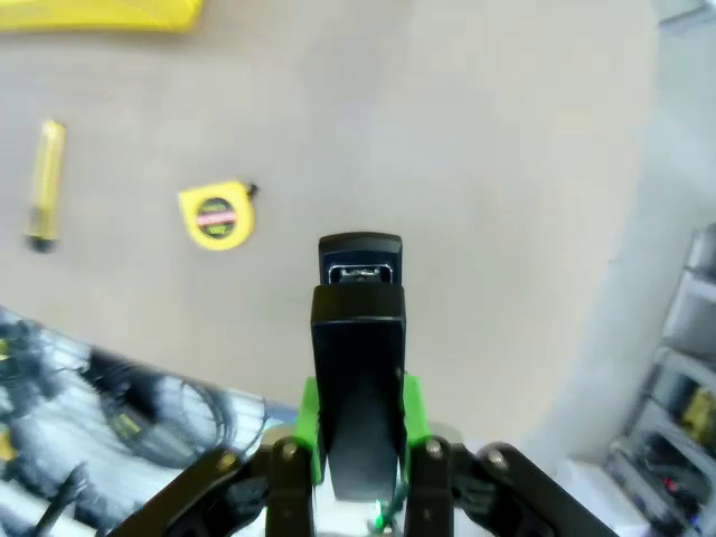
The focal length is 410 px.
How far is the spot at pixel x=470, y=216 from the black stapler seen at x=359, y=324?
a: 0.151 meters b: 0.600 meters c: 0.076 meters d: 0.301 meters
d

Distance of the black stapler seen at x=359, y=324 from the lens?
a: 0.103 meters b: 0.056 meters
a

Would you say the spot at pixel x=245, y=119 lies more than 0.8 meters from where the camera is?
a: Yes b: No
b

